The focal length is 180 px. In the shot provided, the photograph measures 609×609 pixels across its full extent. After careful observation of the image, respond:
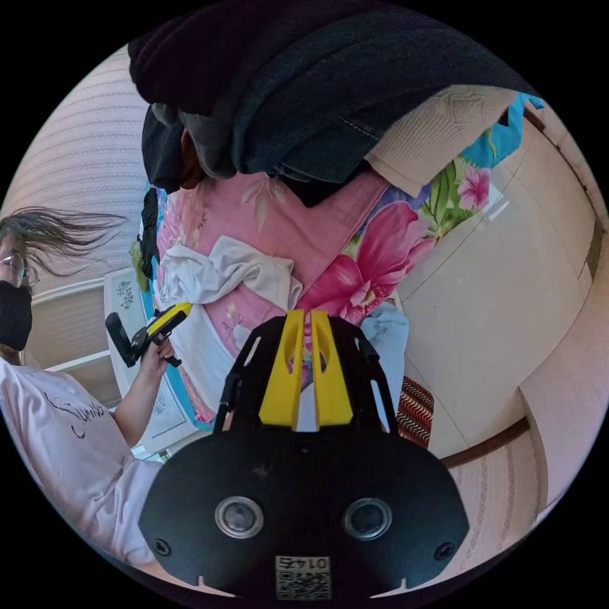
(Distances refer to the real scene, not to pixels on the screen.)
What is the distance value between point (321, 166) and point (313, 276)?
11.9cm

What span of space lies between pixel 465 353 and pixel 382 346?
1.543ft

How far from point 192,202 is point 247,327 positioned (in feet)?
1.15

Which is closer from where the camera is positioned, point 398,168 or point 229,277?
point 398,168

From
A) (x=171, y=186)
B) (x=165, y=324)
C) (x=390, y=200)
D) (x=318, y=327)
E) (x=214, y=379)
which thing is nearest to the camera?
(x=318, y=327)

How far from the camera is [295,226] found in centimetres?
19.8

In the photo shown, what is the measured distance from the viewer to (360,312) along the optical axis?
0.25 m

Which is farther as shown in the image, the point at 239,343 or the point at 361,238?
the point at 239,343

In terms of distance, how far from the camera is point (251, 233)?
234mm

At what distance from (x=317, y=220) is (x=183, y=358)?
26.67 inches

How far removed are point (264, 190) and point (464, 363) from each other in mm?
921

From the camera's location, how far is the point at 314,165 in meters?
0.11

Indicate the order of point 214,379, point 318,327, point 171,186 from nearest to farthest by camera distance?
1. point 318,327
2. point 171,186
3. point 214,379

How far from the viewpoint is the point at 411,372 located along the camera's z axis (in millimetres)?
733

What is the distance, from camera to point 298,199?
185 millimetres

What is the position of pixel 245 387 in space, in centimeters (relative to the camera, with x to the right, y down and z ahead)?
(-2.6, 3.1, 6.8)

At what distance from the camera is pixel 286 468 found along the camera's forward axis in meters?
0.04

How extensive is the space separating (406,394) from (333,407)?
684 mm

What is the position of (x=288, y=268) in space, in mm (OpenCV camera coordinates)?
(-22, -54, 214)

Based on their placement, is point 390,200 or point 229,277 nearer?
point 390,200

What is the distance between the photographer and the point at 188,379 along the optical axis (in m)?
0.66

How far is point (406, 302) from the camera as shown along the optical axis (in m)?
0.70

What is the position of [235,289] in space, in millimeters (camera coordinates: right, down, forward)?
(-120, -37, 282)
